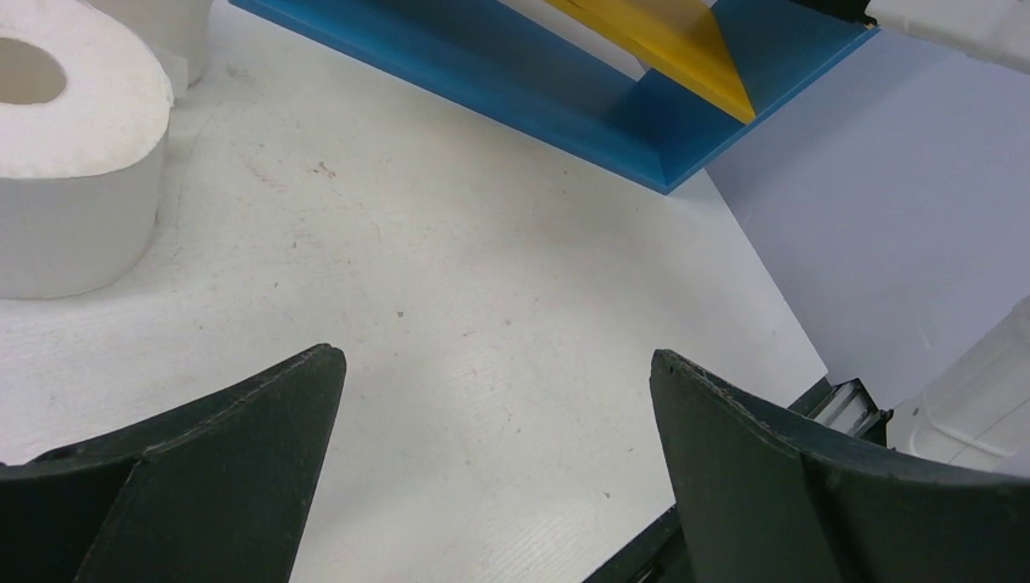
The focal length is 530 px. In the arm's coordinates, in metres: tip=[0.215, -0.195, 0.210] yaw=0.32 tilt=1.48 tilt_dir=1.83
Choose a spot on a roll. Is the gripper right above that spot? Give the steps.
Roll: at (84, 81)
Going straight down, the gripper lands at: (301, 493)
Offset right in the image ≈ -0.151 m
Offset up in the image ≈ 0.132 m
Image right, in the arm's axes = (cos(yaw), sin(yaw)) = (cos(0.32), sin(0.32)) = (0.949, 0.315)
Image up, in the arm's axes = (-sin(yaw), cos(yaw)) = (-0.315, 0.949)
Move = offset right × image right + offset up × image up = -0.151 × (0.949, 0.315) + 0.132 × (-0.315, 0.949) = (-0.185, 0.078) m
Goal = tip + move = (0.215, -0.195) + (-0.185, 0.078) = (0.030, -0.117) m
Distance to move = √((-0.185)² + 0.078²) = 0.201 m
Lined up (within 0.02 m)? 0.201 ≥ 0.02, so no
